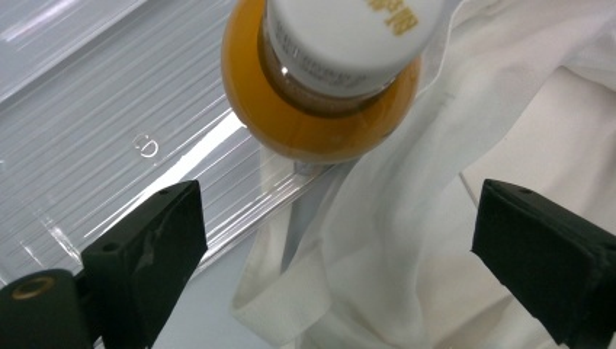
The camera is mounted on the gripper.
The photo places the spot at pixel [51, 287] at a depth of 6 cm.
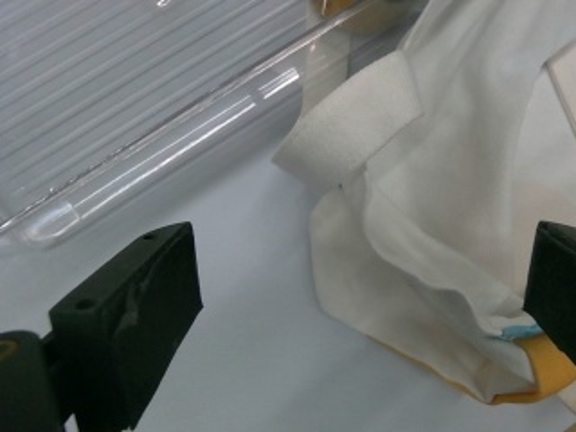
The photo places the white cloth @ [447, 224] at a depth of 18 cm.
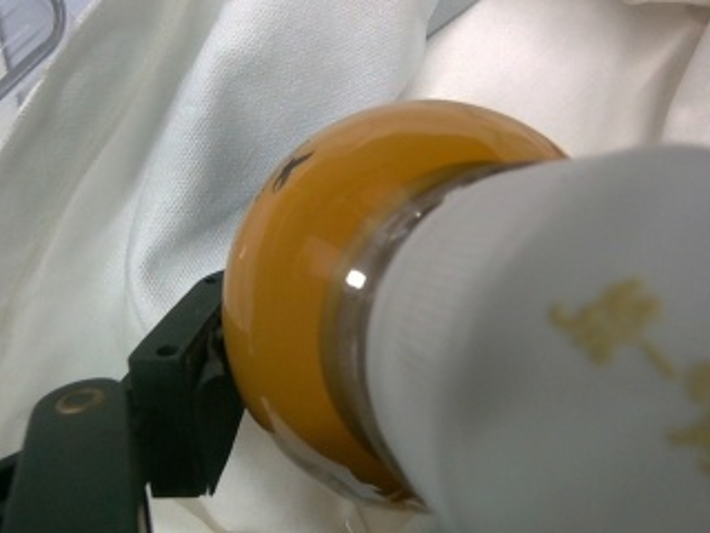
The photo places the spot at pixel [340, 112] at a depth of 14 cm.
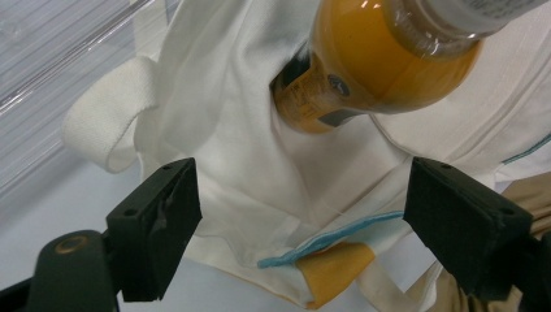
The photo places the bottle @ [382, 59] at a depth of 9 cm.
